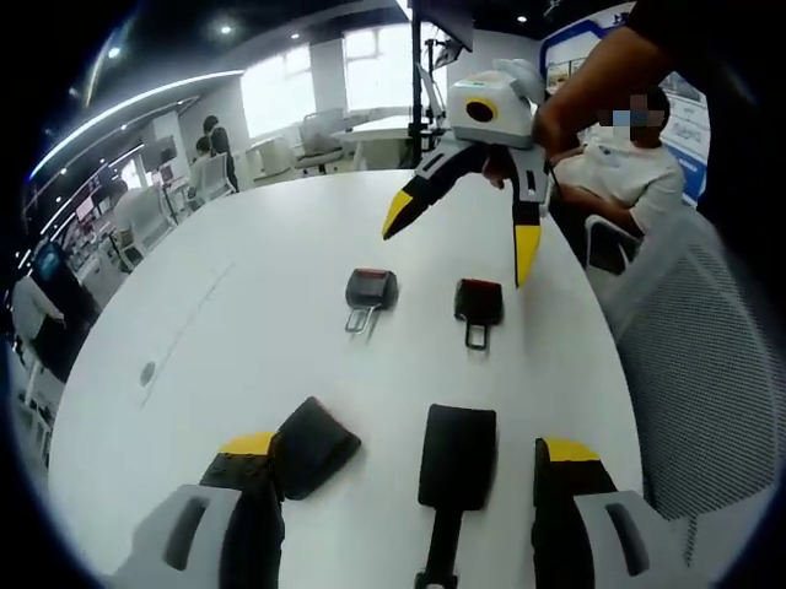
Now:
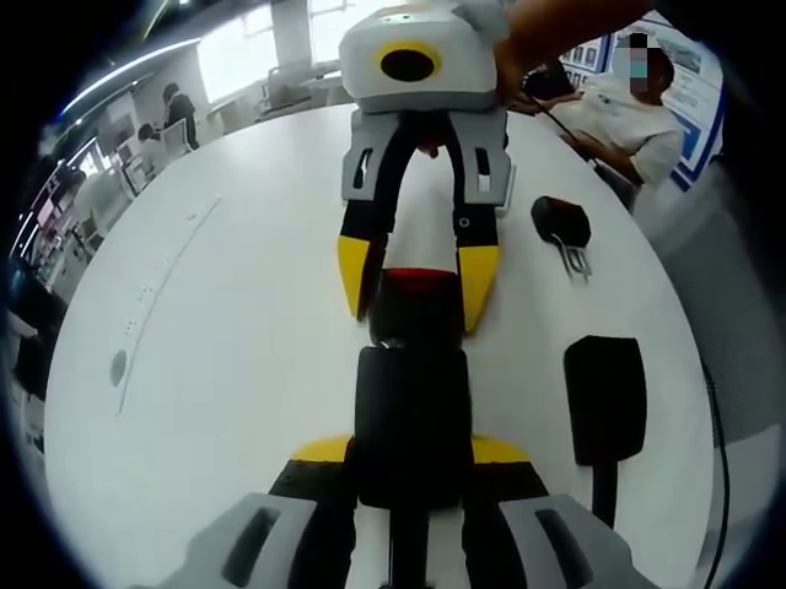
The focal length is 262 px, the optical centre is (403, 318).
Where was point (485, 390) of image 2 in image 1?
[353, 428]
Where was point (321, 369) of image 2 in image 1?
[264, 396]
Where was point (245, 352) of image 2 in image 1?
[228, 378]
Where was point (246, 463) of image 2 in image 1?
[213, 441]
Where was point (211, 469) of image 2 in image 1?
[193, 442]
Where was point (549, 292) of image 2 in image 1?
[436, 364]
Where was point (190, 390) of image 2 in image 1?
[193, 395]
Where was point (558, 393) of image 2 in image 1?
[410, 443]
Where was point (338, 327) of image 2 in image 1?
[280, 372]
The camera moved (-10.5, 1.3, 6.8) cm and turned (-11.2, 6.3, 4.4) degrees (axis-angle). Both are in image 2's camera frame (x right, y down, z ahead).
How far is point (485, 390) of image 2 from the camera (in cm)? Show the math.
Match in image 1: (353, 428)
Lens distortion: too large to triangulate
Estimated depth: about 13.9 cm
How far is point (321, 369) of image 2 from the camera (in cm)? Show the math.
Match in image 1: (264, 396)
Lens distortion: too large to triangulate
Estimated depth: about 14.7 cm
